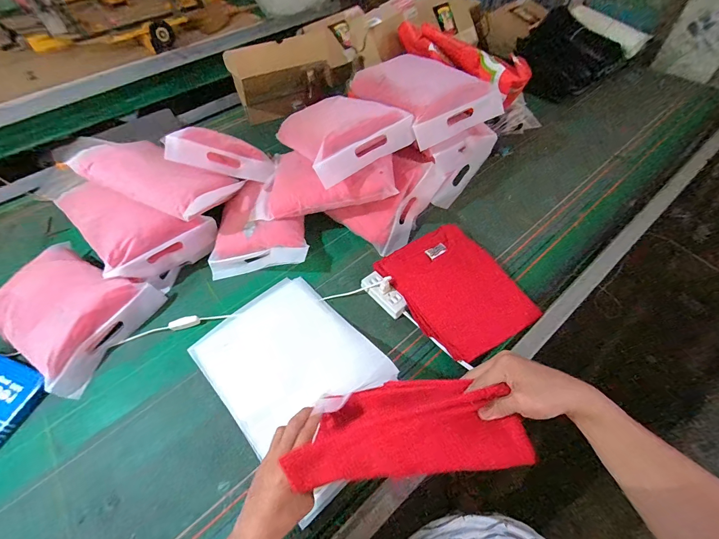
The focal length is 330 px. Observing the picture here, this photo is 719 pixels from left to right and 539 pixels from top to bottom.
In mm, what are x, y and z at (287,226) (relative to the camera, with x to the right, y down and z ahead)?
(-164, -99, 748)

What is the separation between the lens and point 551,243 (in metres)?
0.812

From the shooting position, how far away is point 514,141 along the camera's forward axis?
3.450ft

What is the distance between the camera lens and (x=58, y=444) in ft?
1.863

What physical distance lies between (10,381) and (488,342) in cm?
91.4

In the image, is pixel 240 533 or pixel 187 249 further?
pixel 187 249

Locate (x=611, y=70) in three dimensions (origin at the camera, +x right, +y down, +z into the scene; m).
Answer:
(0.969, -0.765, 1.261)

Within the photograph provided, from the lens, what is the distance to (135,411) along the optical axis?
0.590 meters

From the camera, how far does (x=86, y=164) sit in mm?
700

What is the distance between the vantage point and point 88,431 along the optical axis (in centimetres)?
57.8

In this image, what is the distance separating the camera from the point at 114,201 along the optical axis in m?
0.701

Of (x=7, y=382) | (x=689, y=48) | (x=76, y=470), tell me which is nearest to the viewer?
(x=76, y=470)

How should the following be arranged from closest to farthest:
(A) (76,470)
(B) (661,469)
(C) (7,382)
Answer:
(B) (661,469)
(A) (76,470)
(C) (7,382)

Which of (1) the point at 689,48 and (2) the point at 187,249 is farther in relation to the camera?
(1) the point at 689,48

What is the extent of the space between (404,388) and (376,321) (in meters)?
0.235

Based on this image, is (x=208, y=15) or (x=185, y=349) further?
(x=208, y=15)

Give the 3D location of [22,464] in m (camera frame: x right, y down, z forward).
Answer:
(-0.561, 0.324, 0.546)

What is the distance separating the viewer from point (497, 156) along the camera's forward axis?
0.960m

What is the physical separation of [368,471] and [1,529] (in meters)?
0.567

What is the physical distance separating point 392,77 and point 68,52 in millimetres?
1854

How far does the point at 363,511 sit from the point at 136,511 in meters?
0.346

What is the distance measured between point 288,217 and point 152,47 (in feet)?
5.113

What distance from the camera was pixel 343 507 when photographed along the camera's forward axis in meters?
0.507
